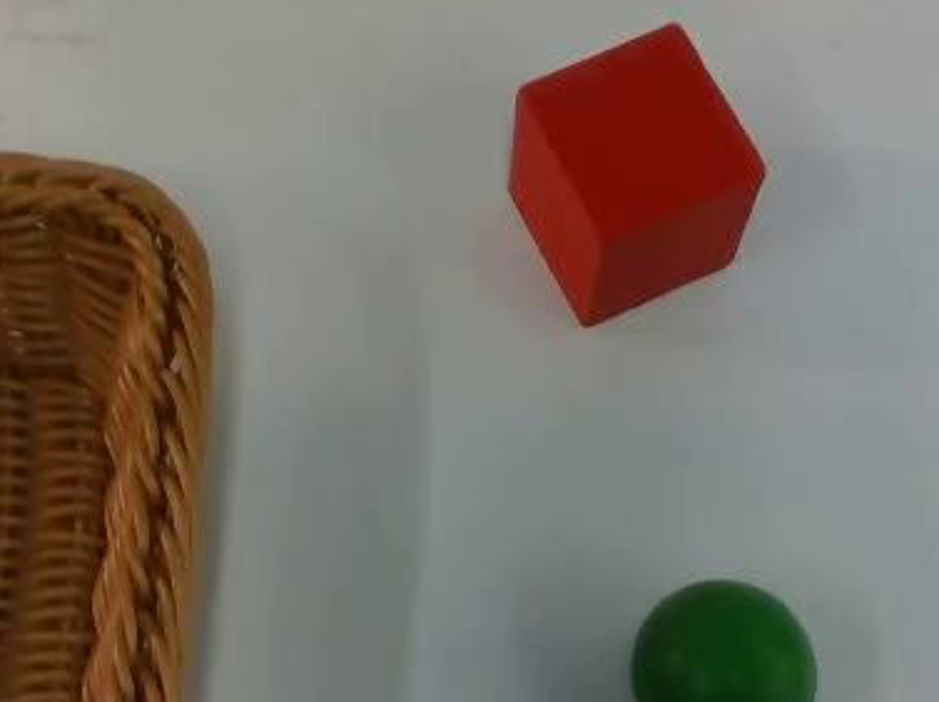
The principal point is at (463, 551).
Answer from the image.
Identify the green ball and give its position relative to the camera as x, y, z in inches, using the axes x forward, y left, z up. 13.7, -2.4, -1.0
